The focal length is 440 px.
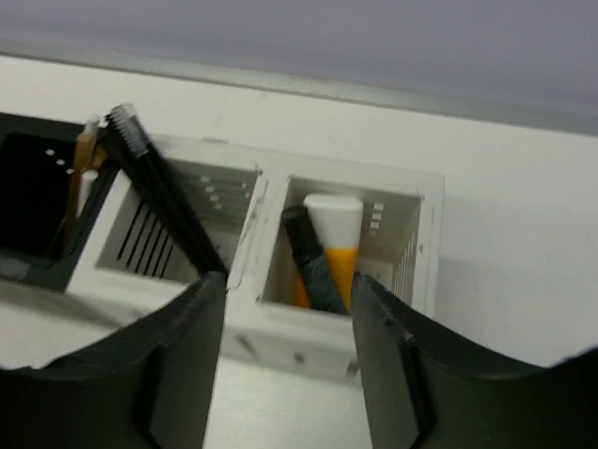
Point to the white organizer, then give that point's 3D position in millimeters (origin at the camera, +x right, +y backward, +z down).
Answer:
(423,234), at (65, -229, 5)

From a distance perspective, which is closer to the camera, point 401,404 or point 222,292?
point 401,404

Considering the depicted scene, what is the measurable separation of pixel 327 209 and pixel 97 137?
139 millimetres

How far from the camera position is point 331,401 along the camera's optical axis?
317mm

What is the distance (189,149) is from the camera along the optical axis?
26.1 cm

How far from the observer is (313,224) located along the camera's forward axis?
0.251m

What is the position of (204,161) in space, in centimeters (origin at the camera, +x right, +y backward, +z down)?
(-5.6, -25.6, -3.7)

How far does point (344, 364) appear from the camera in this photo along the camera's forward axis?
0.810ft

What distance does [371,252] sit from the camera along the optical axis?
0.323 m

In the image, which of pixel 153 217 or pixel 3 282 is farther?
pixel 153 217

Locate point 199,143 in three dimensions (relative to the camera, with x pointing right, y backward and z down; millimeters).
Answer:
(-61, -262, -49)

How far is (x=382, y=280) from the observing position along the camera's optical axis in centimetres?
33.4

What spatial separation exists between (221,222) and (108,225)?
104 millimetres

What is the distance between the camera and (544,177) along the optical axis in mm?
386

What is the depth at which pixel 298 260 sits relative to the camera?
244mm

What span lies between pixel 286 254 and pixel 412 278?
0.073 metres

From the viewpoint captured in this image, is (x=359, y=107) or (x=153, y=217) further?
(x=359, y=107)

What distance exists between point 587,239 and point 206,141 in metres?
0.315
